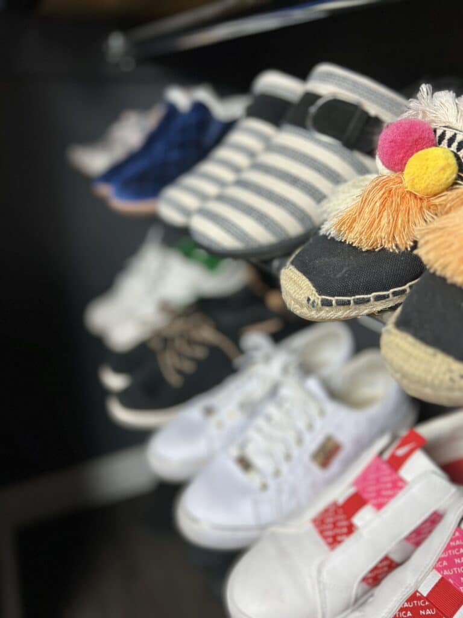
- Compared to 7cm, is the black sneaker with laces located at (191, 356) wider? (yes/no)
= yes
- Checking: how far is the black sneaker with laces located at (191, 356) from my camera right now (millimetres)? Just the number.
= 909
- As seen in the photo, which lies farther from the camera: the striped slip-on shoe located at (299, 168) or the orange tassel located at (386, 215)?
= striped slip-on shoe
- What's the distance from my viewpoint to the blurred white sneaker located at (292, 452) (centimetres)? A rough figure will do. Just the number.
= 68
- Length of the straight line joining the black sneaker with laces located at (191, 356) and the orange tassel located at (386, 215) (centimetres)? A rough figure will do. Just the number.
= 48
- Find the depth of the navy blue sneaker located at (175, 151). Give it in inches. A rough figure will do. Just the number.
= 30
